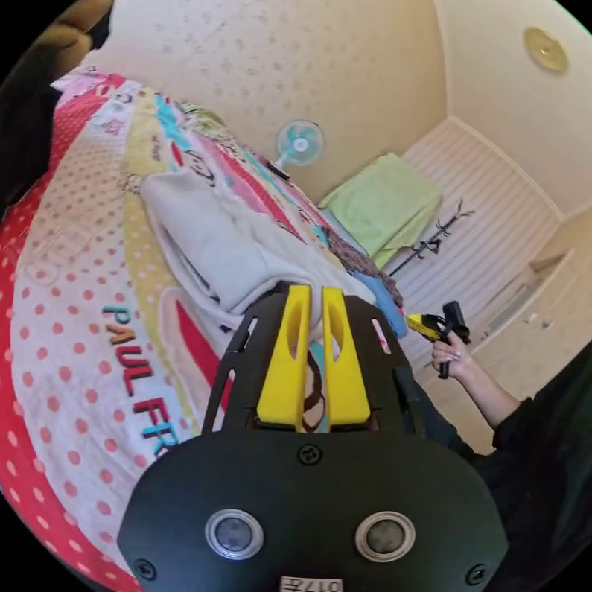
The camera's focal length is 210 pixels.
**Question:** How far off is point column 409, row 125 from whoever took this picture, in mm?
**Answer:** 1968 mm.

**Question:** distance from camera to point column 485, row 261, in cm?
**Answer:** 199.9 cm.

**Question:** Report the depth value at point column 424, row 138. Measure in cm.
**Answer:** 221.2 cm.

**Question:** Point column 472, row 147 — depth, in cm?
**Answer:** 186.7 cm.

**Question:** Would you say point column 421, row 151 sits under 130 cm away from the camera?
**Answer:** No.

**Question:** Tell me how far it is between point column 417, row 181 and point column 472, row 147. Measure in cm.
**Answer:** 128.4 cm.

